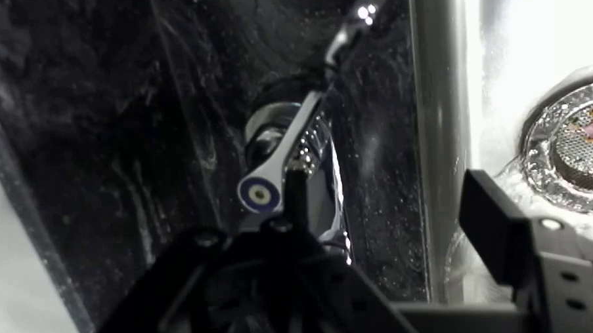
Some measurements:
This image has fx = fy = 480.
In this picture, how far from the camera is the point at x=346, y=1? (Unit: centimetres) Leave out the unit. 20.5
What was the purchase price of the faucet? The photo cannot show that.
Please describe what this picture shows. The picture shows a shiny metal faucet with a lever marked by a blue ring, set against a dark, glossy, streaked surface, with a metal sink and its drain strainer to the right and black gripper parts at the bottom and right.
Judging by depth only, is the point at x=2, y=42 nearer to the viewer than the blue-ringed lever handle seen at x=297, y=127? yes
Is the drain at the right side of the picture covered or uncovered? The drain is covered by a perforated strainer.
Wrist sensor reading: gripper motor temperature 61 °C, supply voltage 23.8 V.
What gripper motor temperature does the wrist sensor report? It reports 61 °C.
